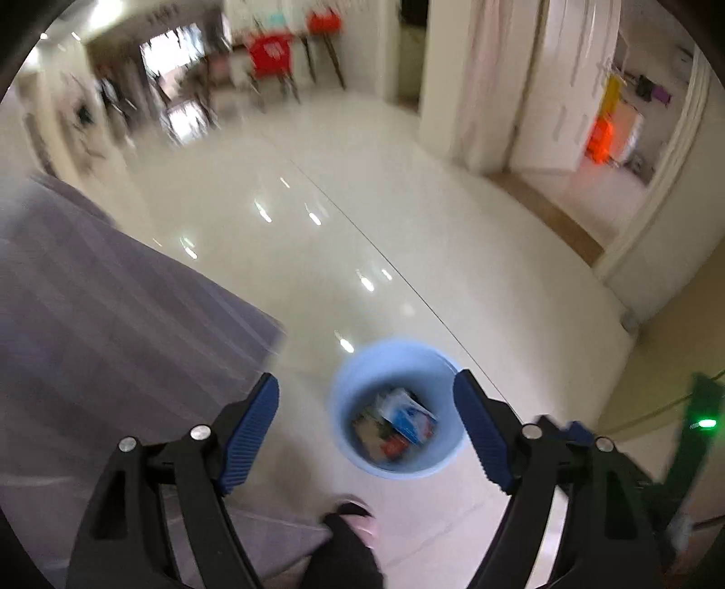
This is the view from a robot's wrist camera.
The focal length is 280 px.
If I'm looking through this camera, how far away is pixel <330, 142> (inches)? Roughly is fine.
59 inches.
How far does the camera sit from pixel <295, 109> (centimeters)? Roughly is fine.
Looks like 201 centimeters.
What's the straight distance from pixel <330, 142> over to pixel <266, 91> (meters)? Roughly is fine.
Approximately 1.84 meters.
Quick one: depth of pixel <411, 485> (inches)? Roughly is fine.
Approximately 22 inches.
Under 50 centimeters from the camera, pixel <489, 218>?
No.
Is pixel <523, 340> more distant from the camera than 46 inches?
No.
